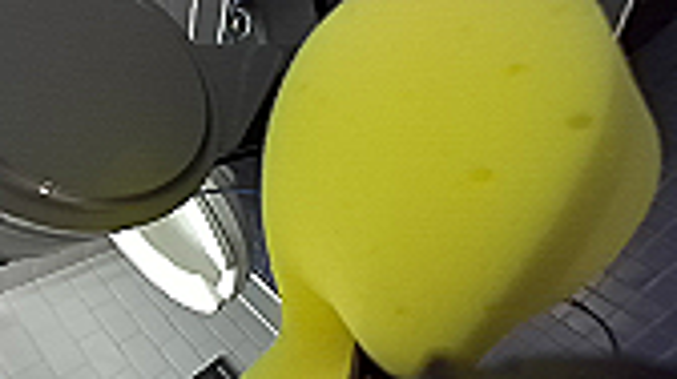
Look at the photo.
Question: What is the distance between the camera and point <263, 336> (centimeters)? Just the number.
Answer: 120.8

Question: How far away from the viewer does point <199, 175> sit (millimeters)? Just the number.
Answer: 192

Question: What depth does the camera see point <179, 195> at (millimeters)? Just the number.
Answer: 183

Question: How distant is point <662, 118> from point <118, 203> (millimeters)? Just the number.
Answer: 623

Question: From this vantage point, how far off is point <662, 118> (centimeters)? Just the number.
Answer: 46.0

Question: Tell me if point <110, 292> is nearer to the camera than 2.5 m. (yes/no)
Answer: yes

